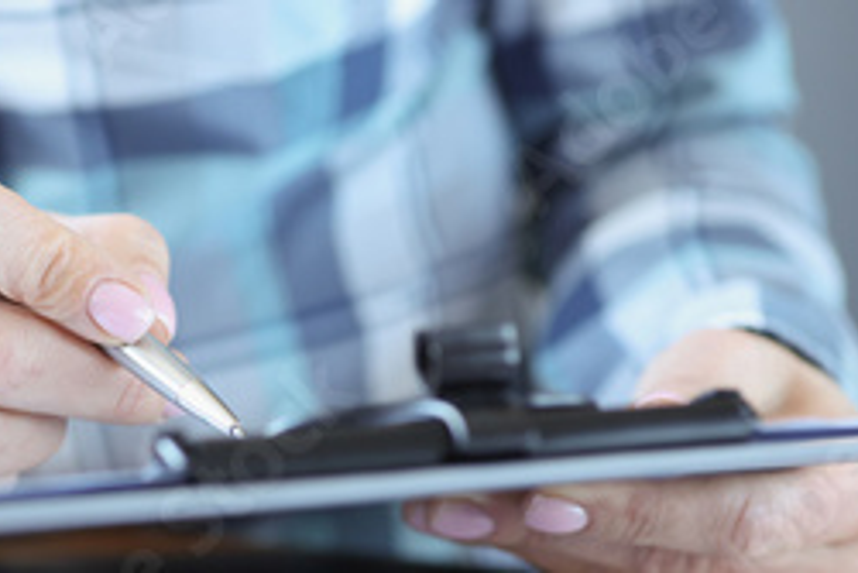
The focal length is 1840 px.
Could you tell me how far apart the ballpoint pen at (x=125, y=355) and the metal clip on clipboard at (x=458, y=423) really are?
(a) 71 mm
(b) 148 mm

a

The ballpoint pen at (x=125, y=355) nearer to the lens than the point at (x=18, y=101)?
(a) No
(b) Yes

b

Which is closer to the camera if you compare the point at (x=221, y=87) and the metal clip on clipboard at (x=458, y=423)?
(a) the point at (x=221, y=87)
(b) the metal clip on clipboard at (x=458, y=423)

b

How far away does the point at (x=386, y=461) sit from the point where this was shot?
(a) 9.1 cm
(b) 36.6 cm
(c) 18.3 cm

b

